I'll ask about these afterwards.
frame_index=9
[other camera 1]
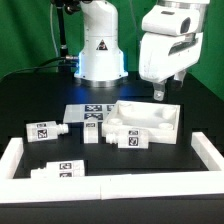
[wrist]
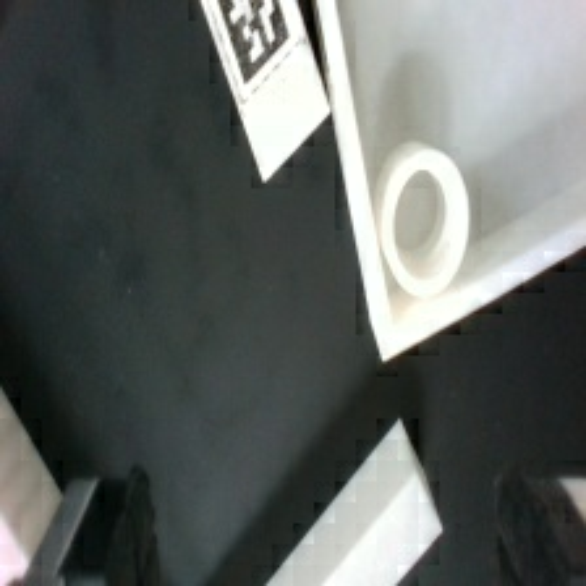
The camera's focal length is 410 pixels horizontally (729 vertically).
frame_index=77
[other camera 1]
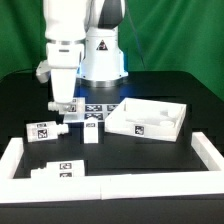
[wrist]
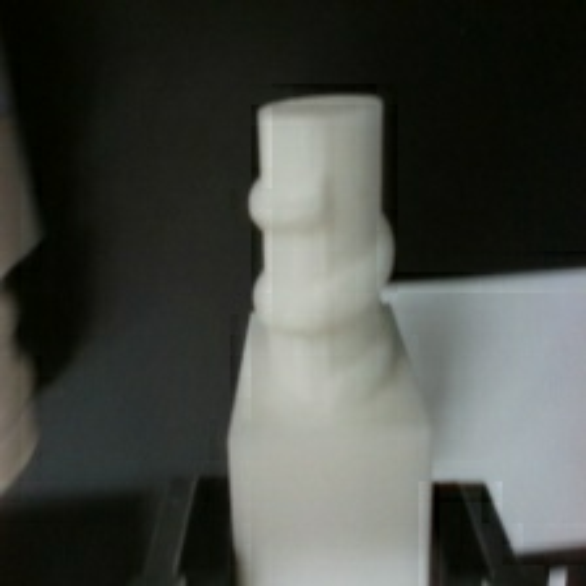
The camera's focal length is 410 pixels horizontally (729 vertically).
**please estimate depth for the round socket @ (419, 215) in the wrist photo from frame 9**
0.187 metres.

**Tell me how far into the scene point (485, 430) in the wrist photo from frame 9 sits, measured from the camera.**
0.206 metres.

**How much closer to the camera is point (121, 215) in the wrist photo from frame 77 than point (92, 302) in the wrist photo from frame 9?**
0.090 metres.

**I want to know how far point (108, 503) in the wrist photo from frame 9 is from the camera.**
0.075 metres.

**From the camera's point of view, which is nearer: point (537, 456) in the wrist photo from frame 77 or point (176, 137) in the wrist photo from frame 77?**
Point (176, 137) in the wrist photo from frame 77.

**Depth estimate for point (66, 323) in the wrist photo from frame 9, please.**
0.201 metres.

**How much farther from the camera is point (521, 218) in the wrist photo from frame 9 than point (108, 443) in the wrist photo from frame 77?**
0.070 metres.

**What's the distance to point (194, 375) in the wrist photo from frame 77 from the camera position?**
0.117 metres.

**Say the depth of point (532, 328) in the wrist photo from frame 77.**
0.124 metres.

